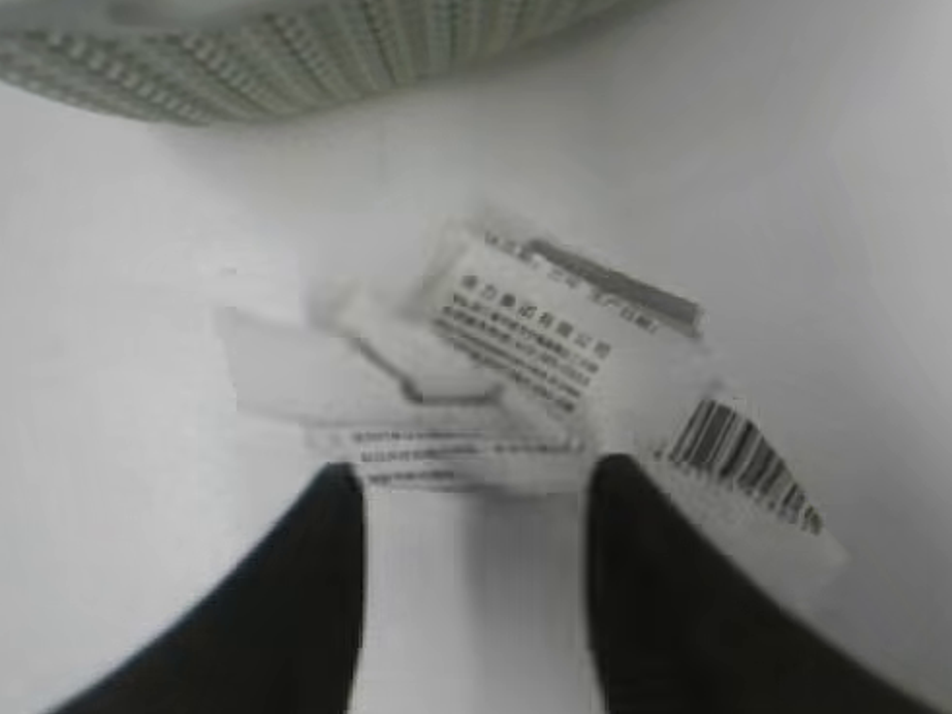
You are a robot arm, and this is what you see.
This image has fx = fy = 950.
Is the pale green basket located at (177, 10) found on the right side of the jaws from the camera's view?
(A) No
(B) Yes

A

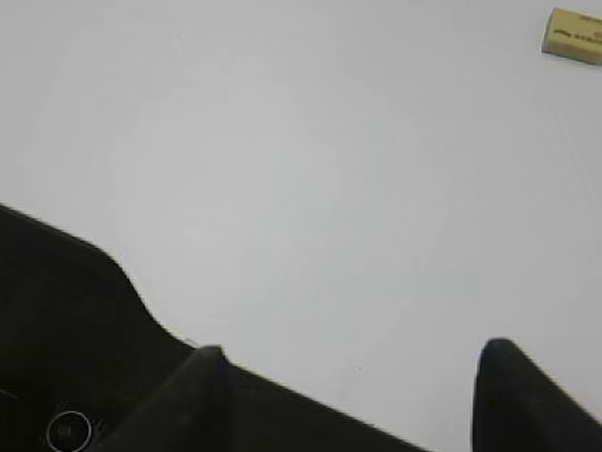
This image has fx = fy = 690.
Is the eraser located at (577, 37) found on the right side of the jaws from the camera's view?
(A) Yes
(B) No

A

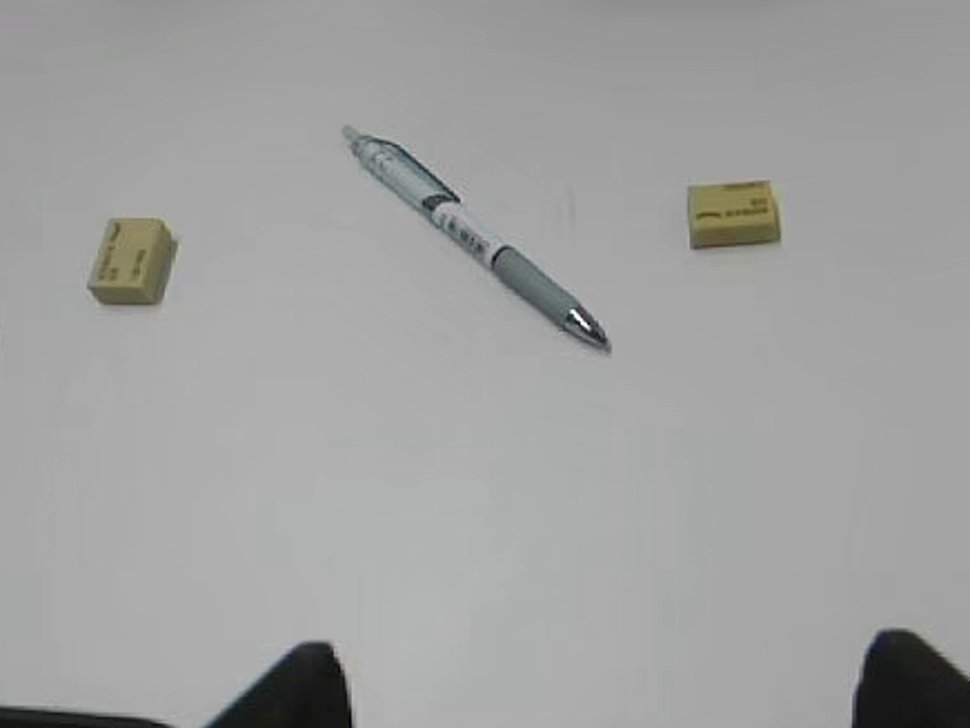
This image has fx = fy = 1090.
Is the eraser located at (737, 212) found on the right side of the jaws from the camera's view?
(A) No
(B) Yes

B

